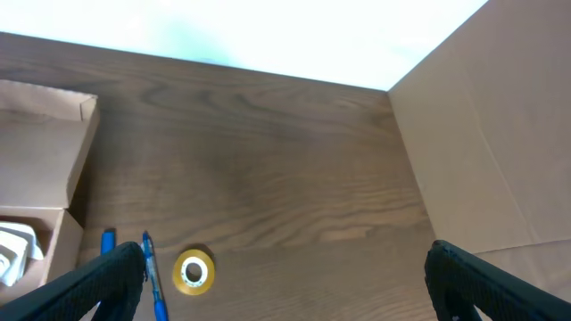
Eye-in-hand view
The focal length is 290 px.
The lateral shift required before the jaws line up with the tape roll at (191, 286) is 12.1 cm left.
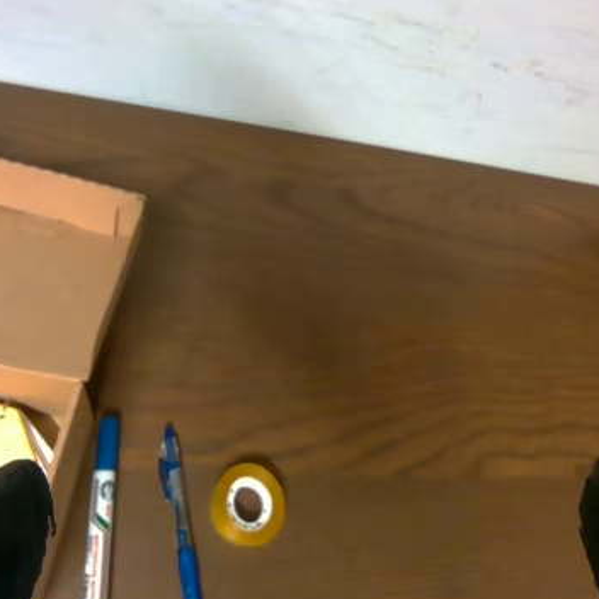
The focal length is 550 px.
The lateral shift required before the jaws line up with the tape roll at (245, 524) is 4.9 cm left.
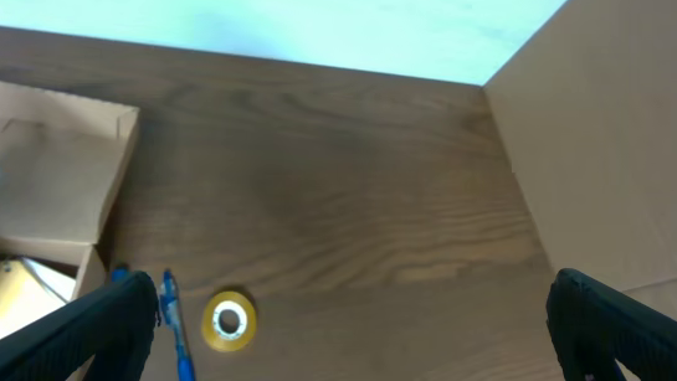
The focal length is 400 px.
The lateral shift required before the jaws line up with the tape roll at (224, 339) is 12.7 cm left.
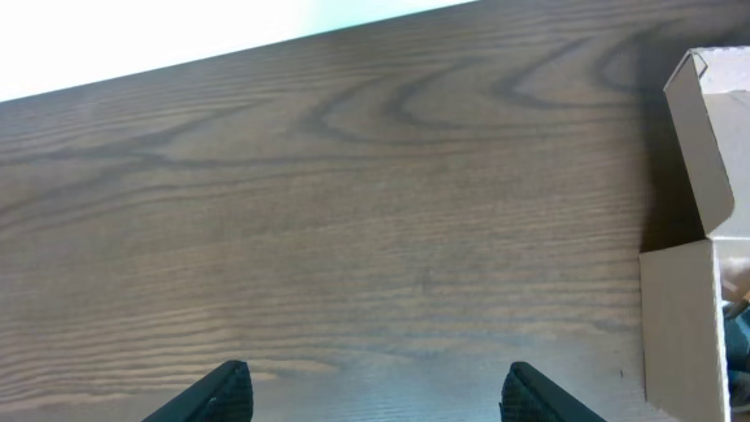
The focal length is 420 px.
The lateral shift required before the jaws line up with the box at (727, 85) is 27.8 cm right.
